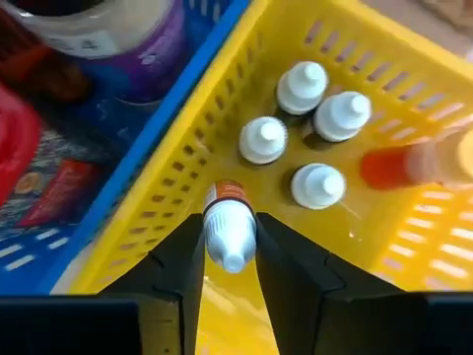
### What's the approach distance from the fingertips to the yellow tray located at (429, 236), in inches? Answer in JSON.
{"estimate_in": 0.6}

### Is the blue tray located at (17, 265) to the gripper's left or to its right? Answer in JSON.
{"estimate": "left"}

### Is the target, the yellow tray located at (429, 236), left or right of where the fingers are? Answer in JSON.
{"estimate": "right"}

